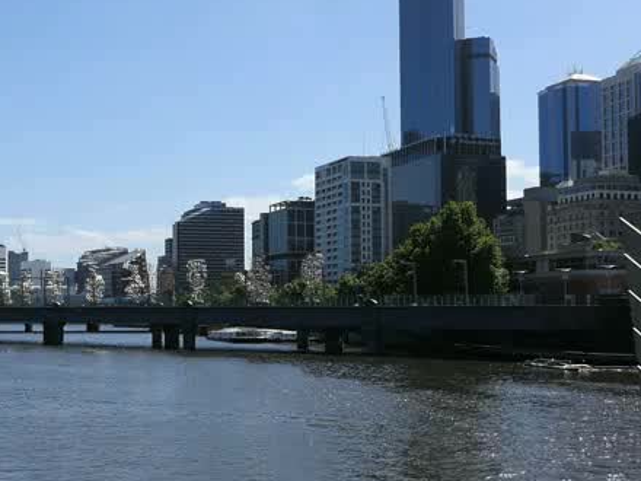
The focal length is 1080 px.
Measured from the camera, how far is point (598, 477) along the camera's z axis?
39815 mm

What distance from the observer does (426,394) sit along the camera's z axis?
75943 millimetres

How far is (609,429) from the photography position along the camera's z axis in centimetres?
5526

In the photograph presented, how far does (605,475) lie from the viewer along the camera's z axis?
40192 mm

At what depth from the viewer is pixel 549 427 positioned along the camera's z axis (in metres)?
55.7

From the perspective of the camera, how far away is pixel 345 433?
52785mm

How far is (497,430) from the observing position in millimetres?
54268
